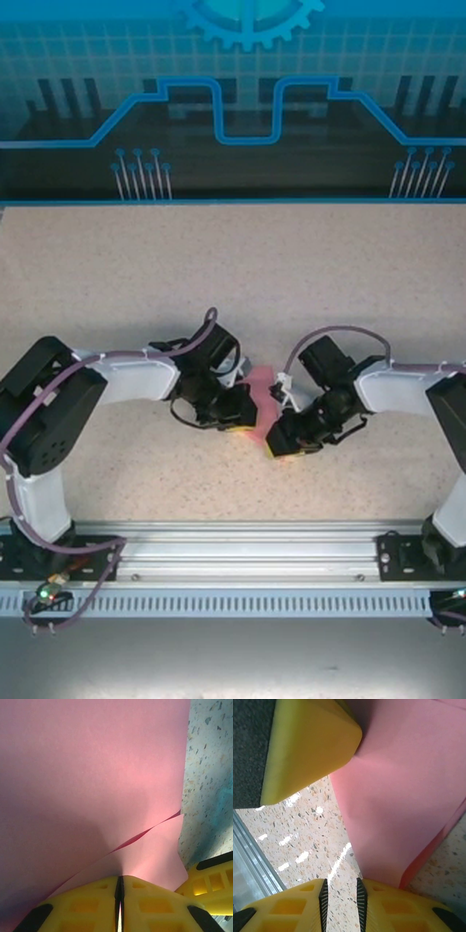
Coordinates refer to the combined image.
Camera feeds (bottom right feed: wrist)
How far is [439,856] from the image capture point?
0.067 metres

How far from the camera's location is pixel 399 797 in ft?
0.231

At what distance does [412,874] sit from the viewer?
7.7cm

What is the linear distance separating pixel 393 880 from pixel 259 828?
15.6cm

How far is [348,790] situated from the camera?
0.087 metres

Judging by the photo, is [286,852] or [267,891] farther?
[267,891]

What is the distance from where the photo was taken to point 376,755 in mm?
72

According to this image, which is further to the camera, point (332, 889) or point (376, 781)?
point (332, 889)

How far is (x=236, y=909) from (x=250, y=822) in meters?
0.533

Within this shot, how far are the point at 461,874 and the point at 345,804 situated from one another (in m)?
0.054

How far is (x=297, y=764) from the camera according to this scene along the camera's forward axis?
2.03 inches

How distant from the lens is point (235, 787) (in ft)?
0.165

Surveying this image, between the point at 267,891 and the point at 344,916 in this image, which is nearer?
the point at 344,916

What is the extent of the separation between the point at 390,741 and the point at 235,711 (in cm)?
4.8

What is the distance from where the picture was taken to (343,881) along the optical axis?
4.42 inches

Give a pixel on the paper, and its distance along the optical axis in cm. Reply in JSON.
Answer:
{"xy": [412, 796], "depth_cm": 6.7}

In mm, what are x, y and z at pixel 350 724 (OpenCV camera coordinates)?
(0, -28, 59)

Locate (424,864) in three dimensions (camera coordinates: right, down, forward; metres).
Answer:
(0.028, 0.018, 0.072)
